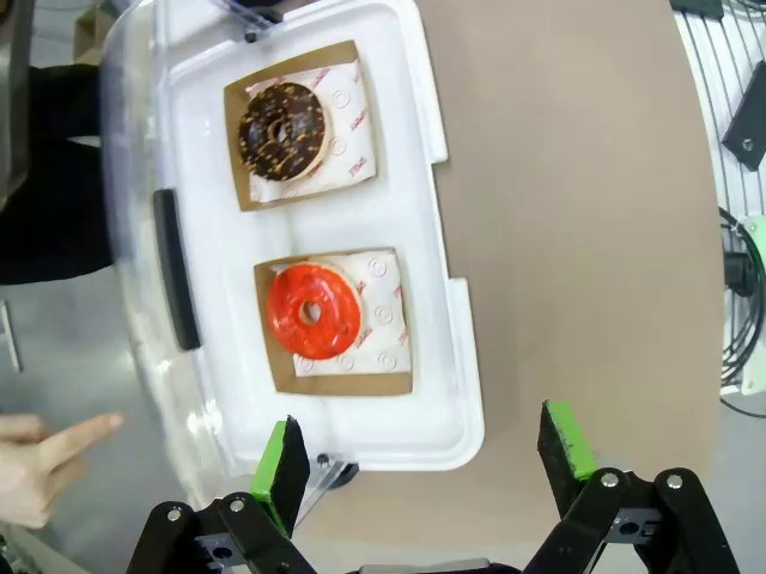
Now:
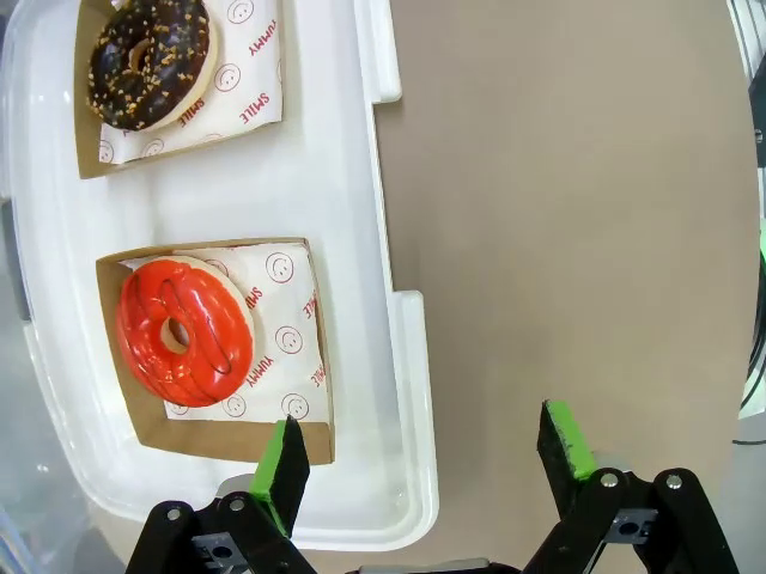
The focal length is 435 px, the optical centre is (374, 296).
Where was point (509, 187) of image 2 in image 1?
[526, 210]
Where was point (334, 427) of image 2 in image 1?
[413, 374]
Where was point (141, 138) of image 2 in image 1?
[280, 185]
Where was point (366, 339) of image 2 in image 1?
[434, 313]
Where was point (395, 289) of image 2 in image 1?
[452, 281]
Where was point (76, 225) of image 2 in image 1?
[236, 241]
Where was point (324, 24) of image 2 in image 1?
[397, 108]
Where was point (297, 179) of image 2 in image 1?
[386, 212]
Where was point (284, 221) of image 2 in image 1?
[379, 238]
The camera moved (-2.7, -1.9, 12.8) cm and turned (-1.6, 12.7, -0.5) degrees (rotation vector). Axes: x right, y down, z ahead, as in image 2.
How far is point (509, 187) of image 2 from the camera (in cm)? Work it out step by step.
In image 1: (526, 210)
Lens distortion: too large to triangulate
Depth by eye ≈ 23.4 cm
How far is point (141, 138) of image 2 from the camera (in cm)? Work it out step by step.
In image 1: (280, 185)
Lens distortion: too large to triangulate
Depth by eye ≈ 20.5 cm
